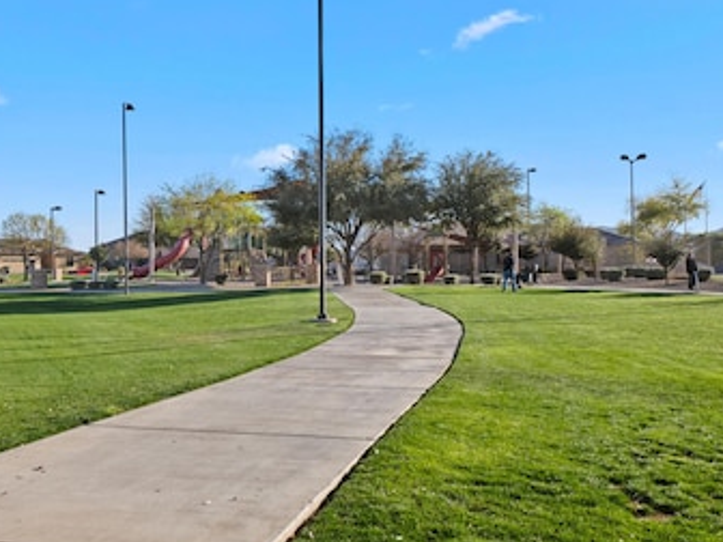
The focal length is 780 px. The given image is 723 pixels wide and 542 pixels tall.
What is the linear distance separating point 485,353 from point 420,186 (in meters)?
27.4

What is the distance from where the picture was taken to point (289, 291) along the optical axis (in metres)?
34.8

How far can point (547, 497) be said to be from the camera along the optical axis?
4.96m

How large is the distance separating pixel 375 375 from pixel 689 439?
4.54 m

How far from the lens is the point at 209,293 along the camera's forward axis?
3499 centimetres

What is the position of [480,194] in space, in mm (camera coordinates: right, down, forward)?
(7268, -4657, 47784)

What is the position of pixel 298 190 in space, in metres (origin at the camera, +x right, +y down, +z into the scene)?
(-3.09, -3.92, 37.96)

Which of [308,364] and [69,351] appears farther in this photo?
[69,351]

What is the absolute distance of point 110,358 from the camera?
12702 millimetres

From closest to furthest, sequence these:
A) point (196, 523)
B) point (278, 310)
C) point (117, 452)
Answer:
point (196, 523)
point (117, 452)
point (278, 310)

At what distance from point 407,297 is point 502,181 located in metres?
21.9

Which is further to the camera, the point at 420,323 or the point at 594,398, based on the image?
the point at 420,323

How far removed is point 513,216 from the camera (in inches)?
1903

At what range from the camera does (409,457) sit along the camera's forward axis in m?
5.86

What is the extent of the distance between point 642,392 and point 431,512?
5155mm

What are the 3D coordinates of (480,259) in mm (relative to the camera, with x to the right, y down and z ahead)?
(8944, -892, 58839)

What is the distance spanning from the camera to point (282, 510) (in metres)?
4.67

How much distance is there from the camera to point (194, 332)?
17.1m

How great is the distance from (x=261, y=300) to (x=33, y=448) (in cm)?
2202

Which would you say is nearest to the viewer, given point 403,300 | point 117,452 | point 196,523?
point 196,523

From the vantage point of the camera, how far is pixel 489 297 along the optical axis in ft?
93.8

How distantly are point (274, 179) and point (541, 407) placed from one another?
106 feet

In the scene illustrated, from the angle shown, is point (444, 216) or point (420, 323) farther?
point (444, 216)
